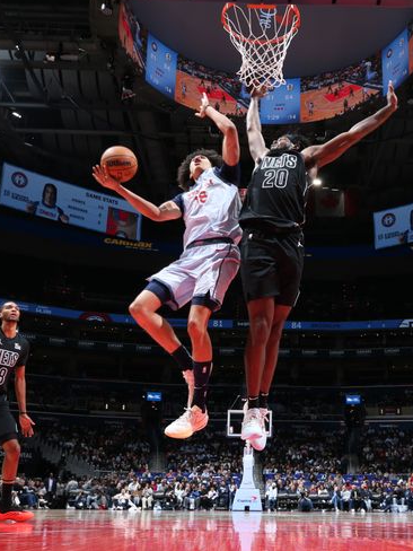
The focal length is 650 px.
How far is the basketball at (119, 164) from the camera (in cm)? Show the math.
Endpoints: (99, 164), (138, 163)
Physical size: about 30.5 cm
Size in the image = sqrt((138 - 99)^2 + (164 - 163)^2) = 39 px
Depth = focal length * physical size / size in the image = 650 * 30.5 / 39 = 508.3 cm
